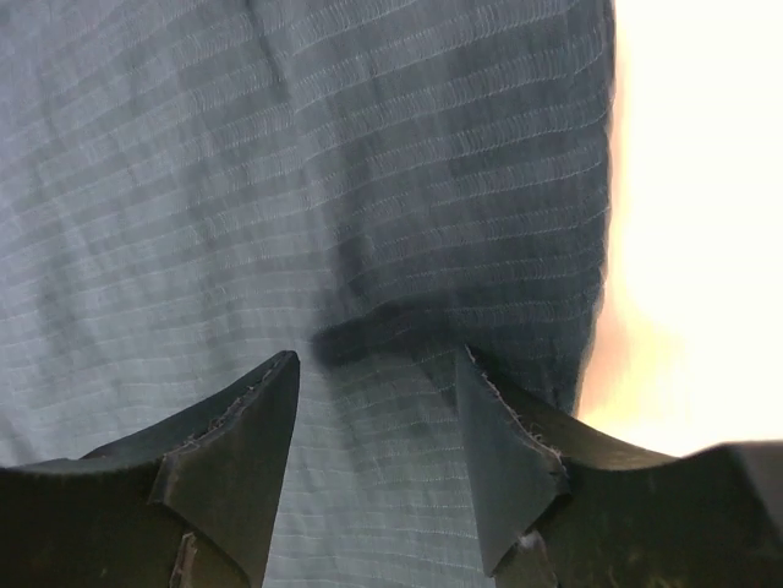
Distance from the claw tips to the small raised wrinkle at (368, 335) is estimated at 0.008 m.
Compared with the jaws, the cloth at (246, 184) is off to the left.
Along where the gripper points, the separation between its tips and the cloth at (246, 184) is 0.041 m.
